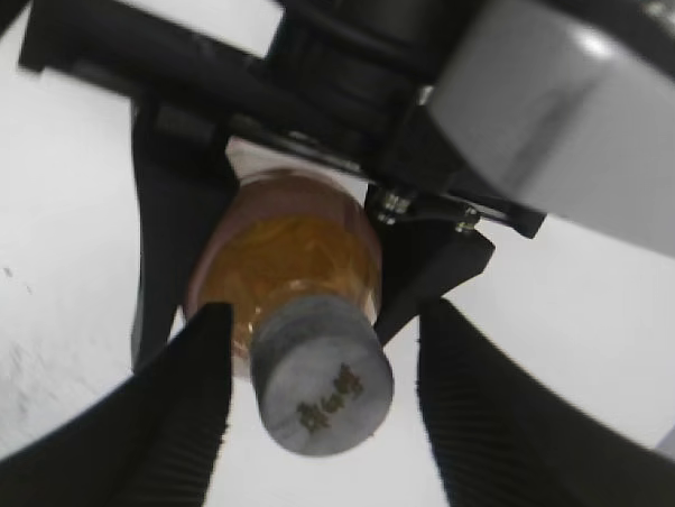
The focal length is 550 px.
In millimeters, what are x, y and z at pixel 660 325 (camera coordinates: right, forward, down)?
(250, 433, 56)

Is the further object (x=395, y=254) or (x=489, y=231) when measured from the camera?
(x=489, y=231)

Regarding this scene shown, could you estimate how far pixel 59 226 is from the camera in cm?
30.1

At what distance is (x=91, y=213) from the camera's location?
0.992 ft

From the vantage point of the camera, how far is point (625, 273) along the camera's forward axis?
40.8 cm

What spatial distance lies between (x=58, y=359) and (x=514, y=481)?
31.6 centimetres

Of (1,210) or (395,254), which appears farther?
(1,210)

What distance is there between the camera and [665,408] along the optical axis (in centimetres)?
46.2

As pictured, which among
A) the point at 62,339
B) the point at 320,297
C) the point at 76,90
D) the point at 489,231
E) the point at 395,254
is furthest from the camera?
the point at 489,231

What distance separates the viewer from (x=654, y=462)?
6.7cm

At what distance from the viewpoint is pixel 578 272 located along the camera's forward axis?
0.398 metres

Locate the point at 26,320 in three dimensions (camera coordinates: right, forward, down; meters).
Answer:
(-0.175, 0.313, 0.037)

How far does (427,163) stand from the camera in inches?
4.72

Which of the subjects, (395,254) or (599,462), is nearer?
(599,462)

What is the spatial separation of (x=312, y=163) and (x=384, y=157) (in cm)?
4.3

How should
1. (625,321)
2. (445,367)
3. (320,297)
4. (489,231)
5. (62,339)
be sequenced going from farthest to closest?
(625,321) → (489,231) → (62,339) → (320,297) → (445,367)

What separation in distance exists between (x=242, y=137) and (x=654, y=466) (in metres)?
0.112

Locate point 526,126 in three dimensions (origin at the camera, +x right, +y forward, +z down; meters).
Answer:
(0.024, 0.069, -0.016)

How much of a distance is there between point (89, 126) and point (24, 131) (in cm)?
3.1

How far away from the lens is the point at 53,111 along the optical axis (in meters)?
0.281

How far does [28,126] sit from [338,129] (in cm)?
22.6

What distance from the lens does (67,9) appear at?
10.9 centimetres

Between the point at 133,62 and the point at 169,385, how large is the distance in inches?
2.80
